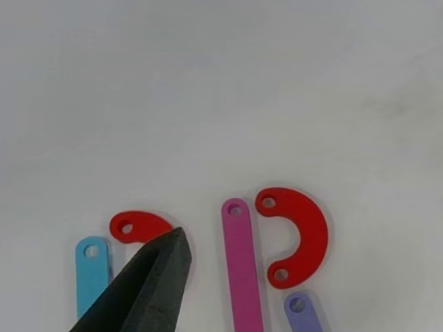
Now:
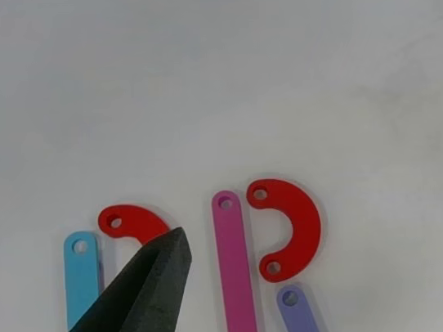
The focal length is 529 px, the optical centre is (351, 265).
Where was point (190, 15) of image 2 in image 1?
[202, 27]
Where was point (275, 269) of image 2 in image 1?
[283, 276]
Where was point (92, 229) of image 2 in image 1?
[103, 234]
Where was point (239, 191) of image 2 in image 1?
[248, 199]
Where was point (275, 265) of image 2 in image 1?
[283, 272]
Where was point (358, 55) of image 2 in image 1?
[366, 67]
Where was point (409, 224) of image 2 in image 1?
[415, 233]
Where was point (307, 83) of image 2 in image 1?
[316, 94]
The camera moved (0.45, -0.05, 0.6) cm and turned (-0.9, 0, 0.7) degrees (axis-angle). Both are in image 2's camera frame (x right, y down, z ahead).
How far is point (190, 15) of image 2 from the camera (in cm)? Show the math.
Same point in image 1: (202, 27)
Lens distortion: small
Without the rotation = (202, 27) rotated by (0.9, 0, -0.7) degrees = (198, 19)
Parallax in x = 198 − 190 = 8 px, too small to triangulate
Depth ≈ 38.3 cm
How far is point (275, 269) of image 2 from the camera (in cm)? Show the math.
Same point in image 1: (283, 276)
Lens distortion: small
Without the rotation = (283, 276) rotated by (0.9, 0, -0.7) degrees = (283, 269)
Parallax in x = 283 − 275 = 8 px, too small to triangulate
Depth ≈ 34.3 cm
